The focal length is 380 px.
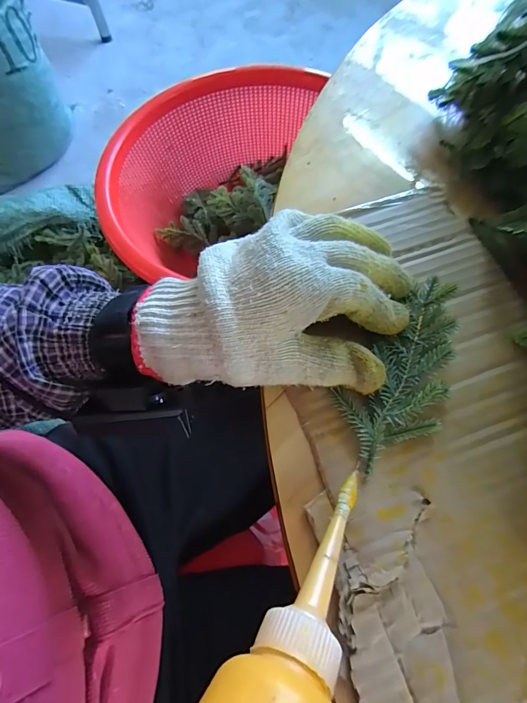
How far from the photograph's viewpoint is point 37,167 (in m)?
1.236

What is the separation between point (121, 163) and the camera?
1.784 ft

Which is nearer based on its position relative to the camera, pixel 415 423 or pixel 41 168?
pixel 415 423

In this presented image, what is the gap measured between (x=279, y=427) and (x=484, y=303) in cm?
15.9

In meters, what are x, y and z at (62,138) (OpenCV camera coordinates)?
(-0.680, -0.723, 1.286)

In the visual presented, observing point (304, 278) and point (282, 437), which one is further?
point (282, 437)

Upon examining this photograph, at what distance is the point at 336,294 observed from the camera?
203 millimetres

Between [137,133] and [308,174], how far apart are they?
1.203 feet

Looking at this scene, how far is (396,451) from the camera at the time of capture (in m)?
0.216

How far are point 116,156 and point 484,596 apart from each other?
0.611 m

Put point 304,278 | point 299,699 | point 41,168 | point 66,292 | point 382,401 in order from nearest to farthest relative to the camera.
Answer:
point 299,699, point 304,278, point 382,401, point 66,292, point 41,168

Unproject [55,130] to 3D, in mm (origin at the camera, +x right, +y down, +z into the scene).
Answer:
(-678, -719, 1235)

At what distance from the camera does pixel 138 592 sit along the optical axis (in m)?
0.300

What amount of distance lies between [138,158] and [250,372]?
50.8cm

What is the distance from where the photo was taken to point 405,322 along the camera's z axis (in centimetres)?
23.2

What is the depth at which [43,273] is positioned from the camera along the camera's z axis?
237 mm

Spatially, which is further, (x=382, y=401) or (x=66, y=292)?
(x=66, y=292)

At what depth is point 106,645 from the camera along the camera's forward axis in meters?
0.256

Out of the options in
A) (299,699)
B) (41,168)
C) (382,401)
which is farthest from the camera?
(41,168)

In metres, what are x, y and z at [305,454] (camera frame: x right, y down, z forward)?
(0.025, 0.061, 0.223)

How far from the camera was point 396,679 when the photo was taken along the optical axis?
0.175 m

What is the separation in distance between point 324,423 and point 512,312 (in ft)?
0.477

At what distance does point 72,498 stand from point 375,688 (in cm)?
25.7
